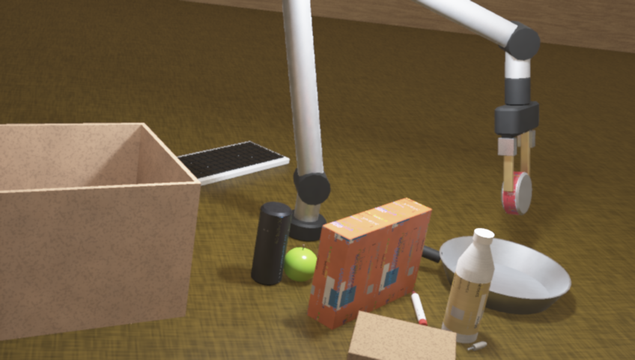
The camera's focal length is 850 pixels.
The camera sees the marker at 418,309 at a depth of 1.4 meters.
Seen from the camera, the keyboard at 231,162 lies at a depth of 1.9 meters.
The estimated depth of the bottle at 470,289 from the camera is 1.3 meters.
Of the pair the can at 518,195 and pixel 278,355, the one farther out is the can at 518,195.
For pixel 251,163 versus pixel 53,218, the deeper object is pixel 251,163.
